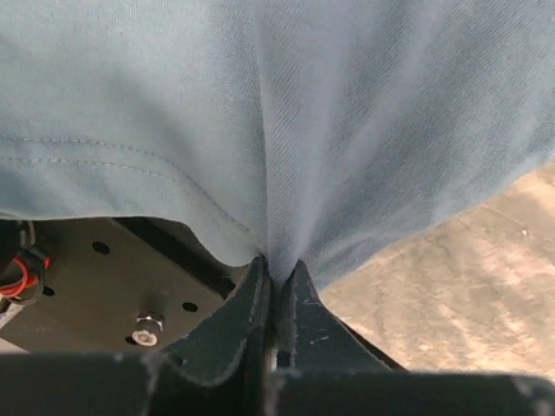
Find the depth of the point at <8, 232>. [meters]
about 0.158 metres
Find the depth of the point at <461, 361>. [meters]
about 0.211 metres
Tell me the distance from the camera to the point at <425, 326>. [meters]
about 0.199 metres
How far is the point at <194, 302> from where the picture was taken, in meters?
about 0.195 metres
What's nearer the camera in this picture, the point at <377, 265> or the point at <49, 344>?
the point at <377, 265>
